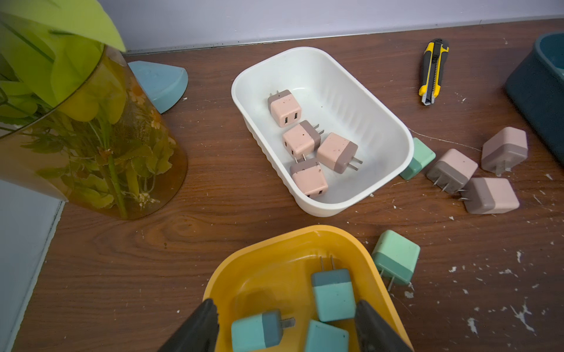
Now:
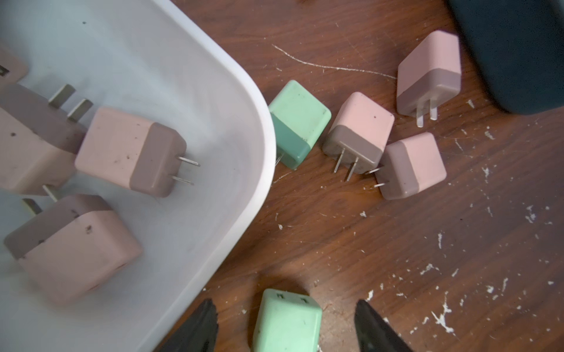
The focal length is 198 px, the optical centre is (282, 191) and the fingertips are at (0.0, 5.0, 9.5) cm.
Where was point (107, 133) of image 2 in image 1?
[333, 140]
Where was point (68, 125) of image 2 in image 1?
[319, 136]
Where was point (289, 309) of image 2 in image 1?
[401, 238]
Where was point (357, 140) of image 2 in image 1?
[452, 170]
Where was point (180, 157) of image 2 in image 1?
[354, 157]
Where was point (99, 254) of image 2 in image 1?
[320, 180]
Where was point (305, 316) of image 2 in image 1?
[410, 245]
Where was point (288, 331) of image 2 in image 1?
[399, 247]
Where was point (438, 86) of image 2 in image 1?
[509, 152]
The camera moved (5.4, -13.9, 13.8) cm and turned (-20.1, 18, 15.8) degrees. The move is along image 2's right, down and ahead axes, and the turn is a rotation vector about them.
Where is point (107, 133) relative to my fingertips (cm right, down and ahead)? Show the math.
Match in image 1: (333, 140)
Lens distortion: small
Corrected for the turn = (333, 140) rotated by (20.1, -18, -15.8) degrees = (244, 52)
Disparity in x = 244 - 107 = 137 px
Pixels from centre = 244 - 282 = -38 px
Depth = (focal length * move right - pixels from centre * move ahead) / disparity = (198 * 5.4 - (-38) * 13.8) / 137 = (1069.2 - (-524.4)) / 137 = 1593.6 / 137 = 11.6 cm
Right of the camera: about -10.3 cm
Down from the camera: about -3.2 cm
Offset = (right, down, depth) - fingertips = (-10.3, -3.2, 11.6) - (0.0, 5.0, 9.5) = (-10.3, -8.2, 2.1) cm
Between the fingers? no
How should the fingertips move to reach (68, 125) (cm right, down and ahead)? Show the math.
Match in image 1: (319, 136)
Lens distortion: small
Corrected for the turn = (319, 136) rotated by (20.1, -18, -15.8) degrees = (227, 48)
Disparity in x = 227 - 68 = 159 px
Pixels from centre = 227 - 282 = -55 px
Depth = (focal length * move right - pixels from centre * move ahead) / disparity = (198 * 5.4 - (-55) * 13.8) / 159 = (1069.2 - (-759)) / 159 = 1828.2 / 159 = 11.5 cm
Right of the camera: about -12.5 cm
Down from the camera: about -3.6 cm
Offset = (right, down, depth) - fingertips = (-12.5, -3.6, 11.5) - (0.0, 5.0, 9.5) = (-12.5, -8.6, 2.0) cm
Between the fingers? no
